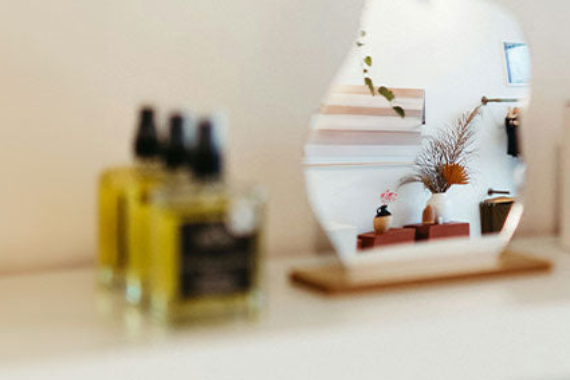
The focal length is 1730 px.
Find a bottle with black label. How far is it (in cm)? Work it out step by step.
Location: (205, 242)
Edge pixels: (201, 317), (209, 122)
Size in pixels = sqrt((209 - 201)^2 + (317 - 122)^2) = 195 px
Physical size: about 12.2 cm
Depth = focal length * physical size / size in pixels = 1730 * 12.2 / 195 = 108.2 cm
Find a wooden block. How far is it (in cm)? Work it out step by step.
Location: (408, 279)
Edge pixels: (290, 279), (550, 266)
Size in pixels = sqrt((550 - 290)^2 + (279 - 266)^2) = 260 px
Physical size: about 18.1 cm
Depth = focal length * physical size / size in pixels = 1730 * 18.1 / 260 = 120.4 cm
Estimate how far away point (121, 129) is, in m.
1.25
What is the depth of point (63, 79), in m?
1.23
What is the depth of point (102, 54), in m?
1.24
